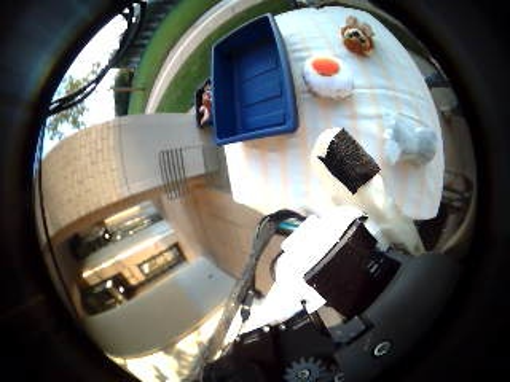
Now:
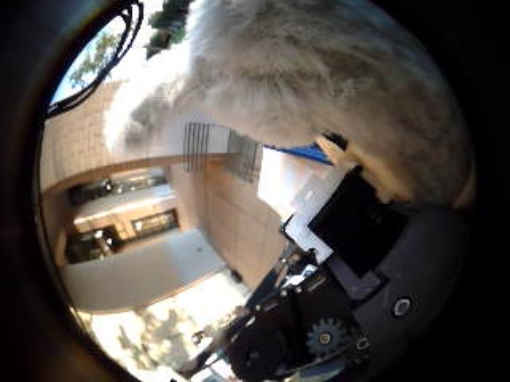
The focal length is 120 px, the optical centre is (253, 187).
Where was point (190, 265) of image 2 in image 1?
[206, 293]
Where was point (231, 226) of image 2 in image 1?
[234, 244]
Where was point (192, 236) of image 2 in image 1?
[200, 265]
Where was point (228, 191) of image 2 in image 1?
[220, 210]
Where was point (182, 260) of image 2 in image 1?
[196, 291]
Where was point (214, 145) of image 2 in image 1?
[191, 168]
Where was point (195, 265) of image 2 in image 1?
[210, 292]
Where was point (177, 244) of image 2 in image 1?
[188, 276]
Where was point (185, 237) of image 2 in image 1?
[194, 268]
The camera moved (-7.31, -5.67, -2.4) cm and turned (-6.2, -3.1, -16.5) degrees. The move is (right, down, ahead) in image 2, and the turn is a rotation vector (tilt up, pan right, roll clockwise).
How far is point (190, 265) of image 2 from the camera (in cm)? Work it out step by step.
Same point in image 1: (206, 293)
Lens distortion: too large to triangulate
Depth ≈ 269.9 cm
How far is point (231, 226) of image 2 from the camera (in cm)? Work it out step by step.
Same point in image 1: (234, 244)
Lens distortion: small
Corrected for the turn = (234, 244) rotated by (6.2, 3.1, 16.5) degrees = (228, 222)
Parallax in y = 222 - 226 = -4 px, too small to triangulate
Depth ≈ 228.7 cm
